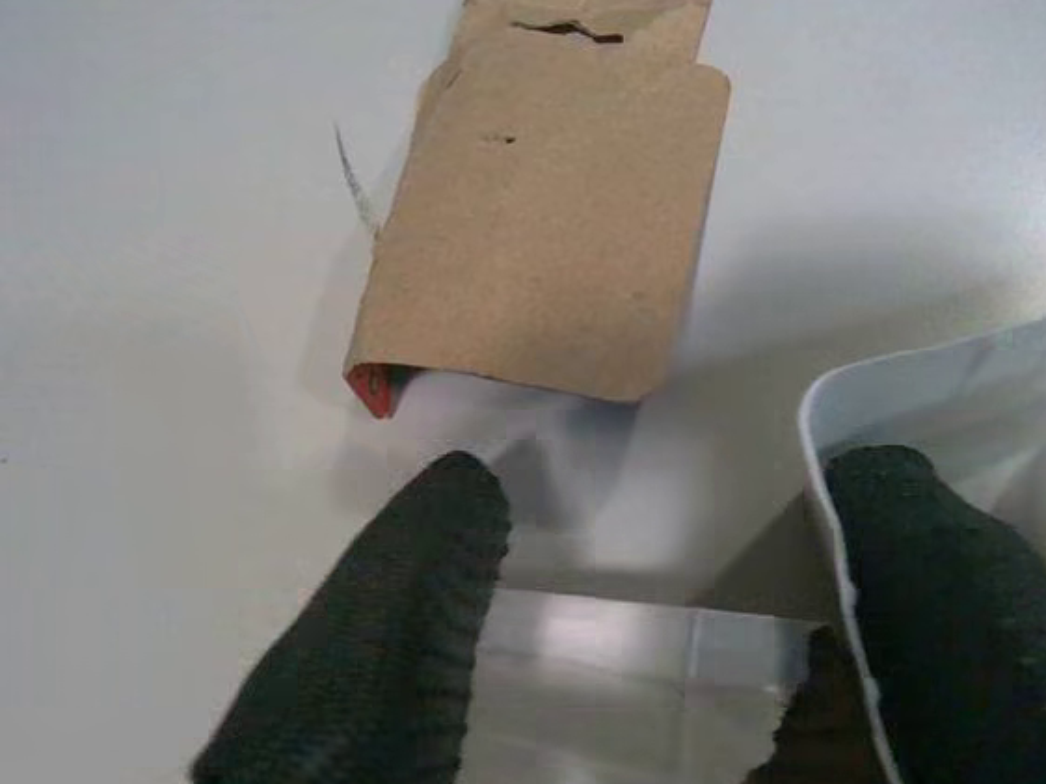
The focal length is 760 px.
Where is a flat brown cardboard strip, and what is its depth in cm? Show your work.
Position in the image: (549, 216)
Endpoints: (400, 177), (700, 236)
Size in the image = √((700 - 400)² + (236 - 177)²) = 306 px
Real size ≈ 5.1 cm
Depth = focal length × real size / size in the image = 760 × 5.1 / 306 = 12.7 cm
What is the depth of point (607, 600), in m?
0.099
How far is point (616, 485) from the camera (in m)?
0.114
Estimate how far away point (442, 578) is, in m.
0.073
